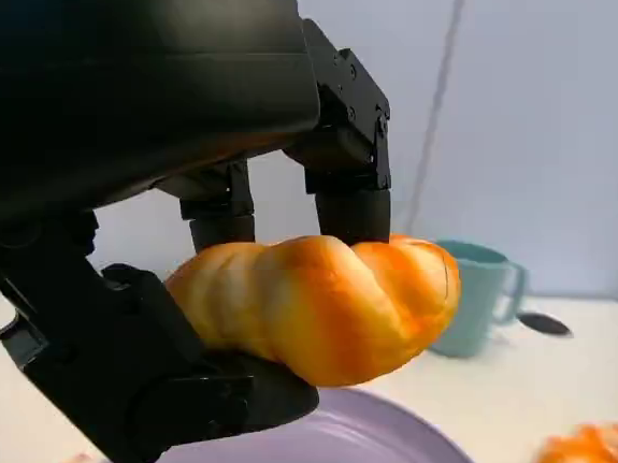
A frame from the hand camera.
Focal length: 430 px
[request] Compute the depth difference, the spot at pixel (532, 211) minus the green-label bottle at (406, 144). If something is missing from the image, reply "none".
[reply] none
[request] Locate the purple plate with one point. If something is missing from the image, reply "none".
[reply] (406, 450)
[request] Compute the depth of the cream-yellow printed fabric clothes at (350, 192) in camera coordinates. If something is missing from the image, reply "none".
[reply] none
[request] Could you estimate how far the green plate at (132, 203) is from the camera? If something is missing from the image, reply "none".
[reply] none
